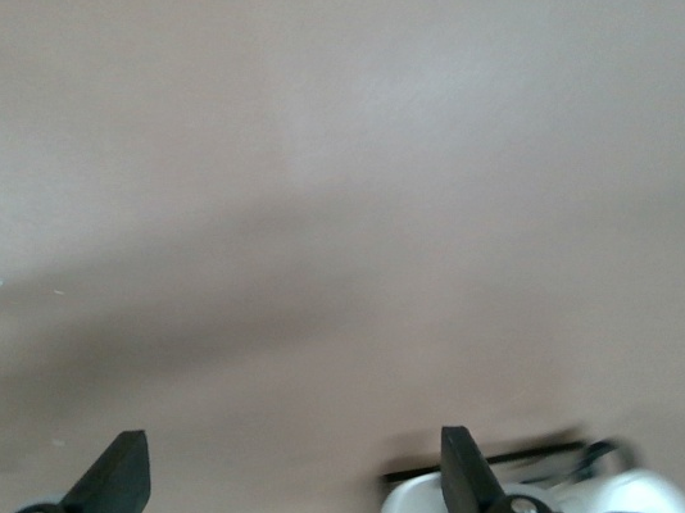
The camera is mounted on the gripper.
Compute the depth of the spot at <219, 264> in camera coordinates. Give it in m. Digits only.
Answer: 0.490
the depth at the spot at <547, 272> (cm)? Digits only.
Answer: 48.9
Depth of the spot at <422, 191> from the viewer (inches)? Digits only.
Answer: 18.6
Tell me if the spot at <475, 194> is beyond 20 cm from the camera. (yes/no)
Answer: Yes
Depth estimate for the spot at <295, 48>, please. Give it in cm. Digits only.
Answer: 44.6
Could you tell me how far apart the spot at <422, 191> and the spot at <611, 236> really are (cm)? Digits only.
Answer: 18.7
